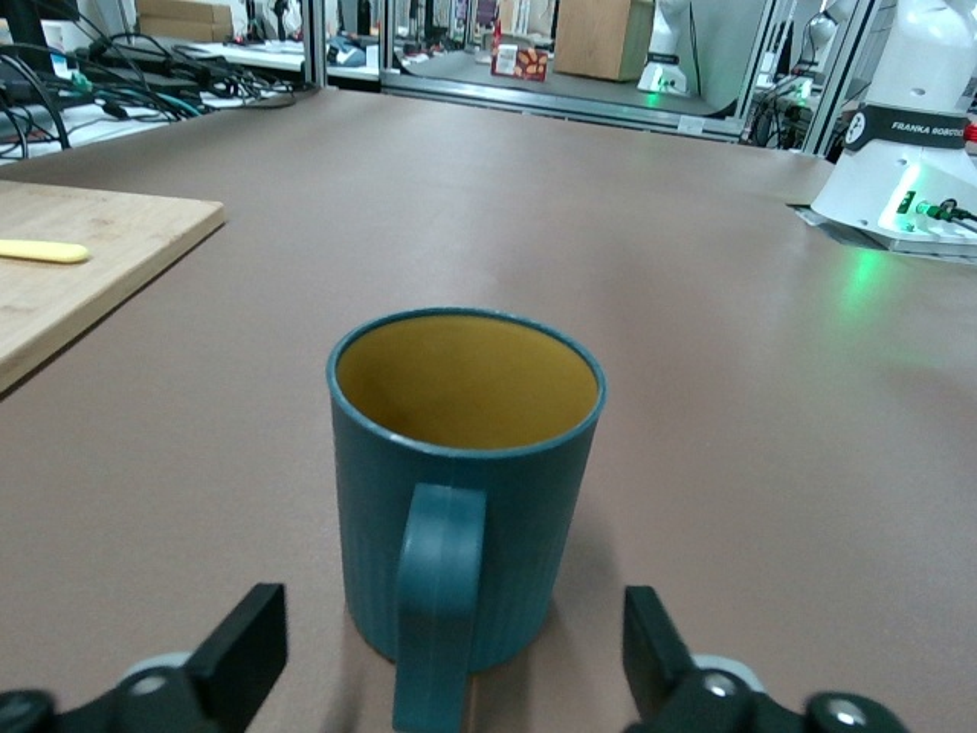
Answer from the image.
Q: How would you describe where the cup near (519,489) is, relative to the fingers, on all three gripper axes? Answer in mm.
A: 17mm right, 34mm up and 11mm back.
